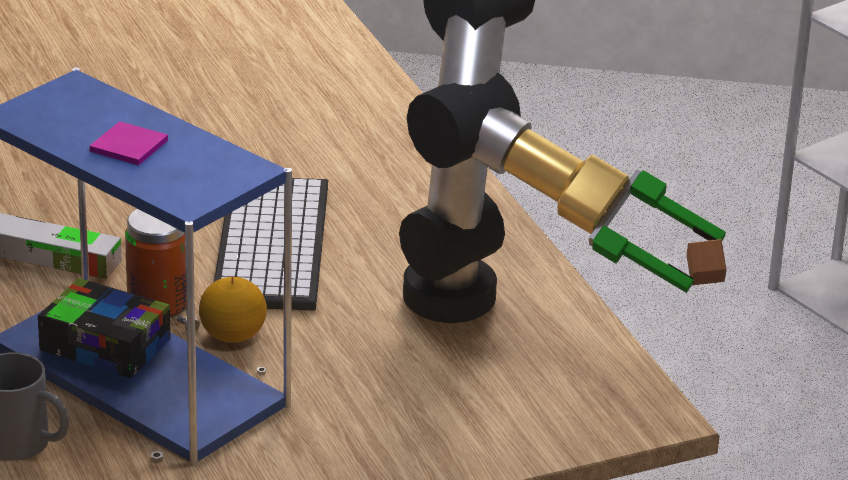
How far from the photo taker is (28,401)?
288.9cm

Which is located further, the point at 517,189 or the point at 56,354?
the point at 517,189

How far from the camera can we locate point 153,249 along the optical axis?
312.1 cm

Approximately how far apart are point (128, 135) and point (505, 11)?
17.85 inches

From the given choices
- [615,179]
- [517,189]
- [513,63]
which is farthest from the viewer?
[513,63]

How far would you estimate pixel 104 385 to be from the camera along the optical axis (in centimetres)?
302.7

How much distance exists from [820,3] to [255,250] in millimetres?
2256

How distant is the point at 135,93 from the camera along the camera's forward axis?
12.016 feet

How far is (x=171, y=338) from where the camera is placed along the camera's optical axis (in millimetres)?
3114

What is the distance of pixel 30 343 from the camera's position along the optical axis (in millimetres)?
3096

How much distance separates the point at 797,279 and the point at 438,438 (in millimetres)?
1852

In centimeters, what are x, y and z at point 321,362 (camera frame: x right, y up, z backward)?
(-12.3, -14.7, -310.7)

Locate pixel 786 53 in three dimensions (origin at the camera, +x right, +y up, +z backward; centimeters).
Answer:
(74.5, 38.3, -531.2)

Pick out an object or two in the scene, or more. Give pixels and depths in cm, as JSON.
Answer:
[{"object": "mug", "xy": [26, 408], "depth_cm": 289.2}, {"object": "block", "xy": [706, 262], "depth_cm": 285.0}]

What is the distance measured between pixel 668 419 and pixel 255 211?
65.6 cm

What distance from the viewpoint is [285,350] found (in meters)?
2.983

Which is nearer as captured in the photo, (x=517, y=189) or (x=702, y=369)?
(x=702, y=369)

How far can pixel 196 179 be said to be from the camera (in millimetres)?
2837
